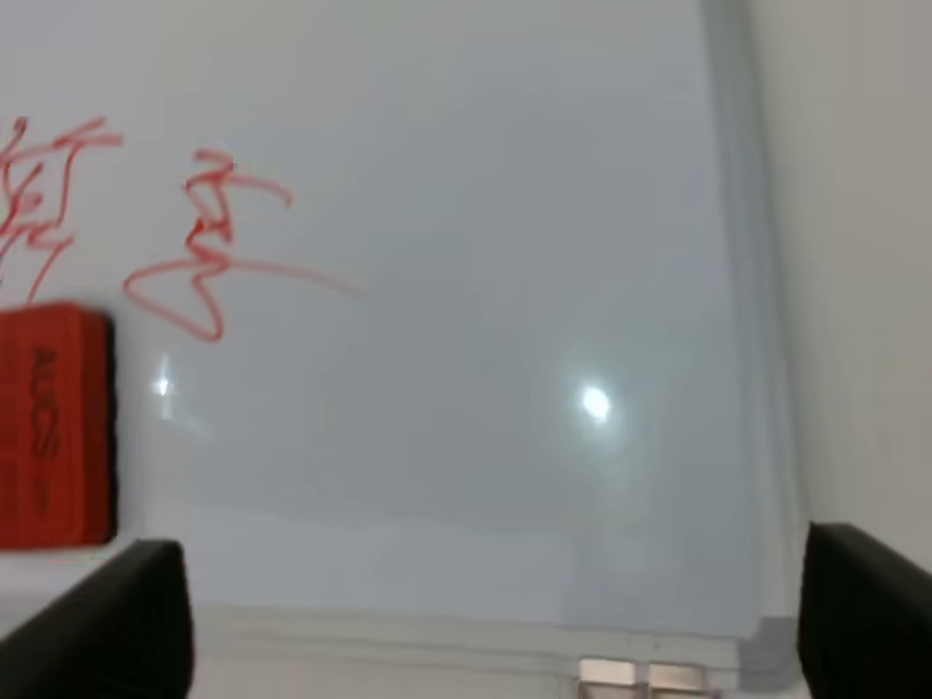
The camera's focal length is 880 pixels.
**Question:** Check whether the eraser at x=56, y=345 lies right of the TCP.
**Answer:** No

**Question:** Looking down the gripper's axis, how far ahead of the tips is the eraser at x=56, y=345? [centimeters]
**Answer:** Roughly 25.2 cm ahead of the tips.

